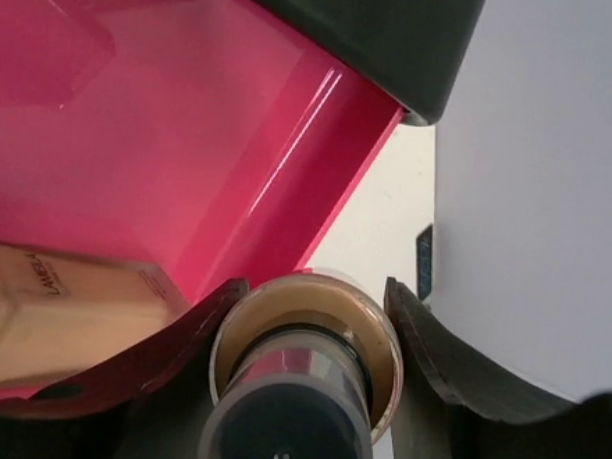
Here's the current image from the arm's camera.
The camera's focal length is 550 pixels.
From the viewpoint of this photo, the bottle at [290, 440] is 8 cm away.
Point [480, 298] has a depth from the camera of 64 cm.
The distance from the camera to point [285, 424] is 8 cm.
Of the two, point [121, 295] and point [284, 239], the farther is point [284, 239].
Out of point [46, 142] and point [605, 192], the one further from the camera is point [605, 192].
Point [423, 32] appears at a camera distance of 16 cm.
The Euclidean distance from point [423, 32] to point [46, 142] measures 11 cm.
